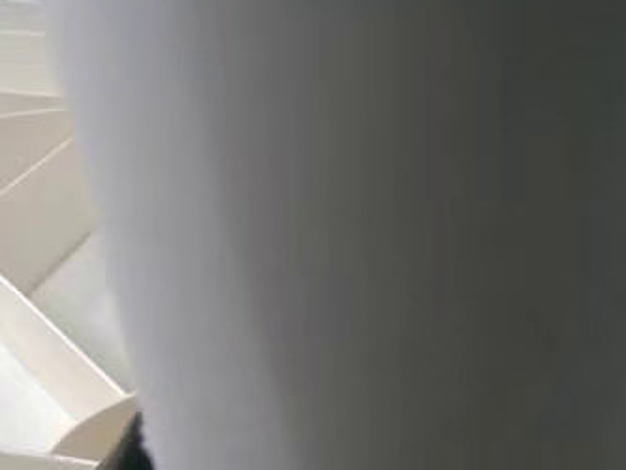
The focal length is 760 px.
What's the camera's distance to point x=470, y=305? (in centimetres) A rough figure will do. 5
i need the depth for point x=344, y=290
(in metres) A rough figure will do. 0.05
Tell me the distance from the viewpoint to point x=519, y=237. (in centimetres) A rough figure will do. 5
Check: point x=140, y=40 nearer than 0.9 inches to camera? no
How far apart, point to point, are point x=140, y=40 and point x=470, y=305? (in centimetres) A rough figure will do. 3
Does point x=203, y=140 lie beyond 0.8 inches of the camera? yes
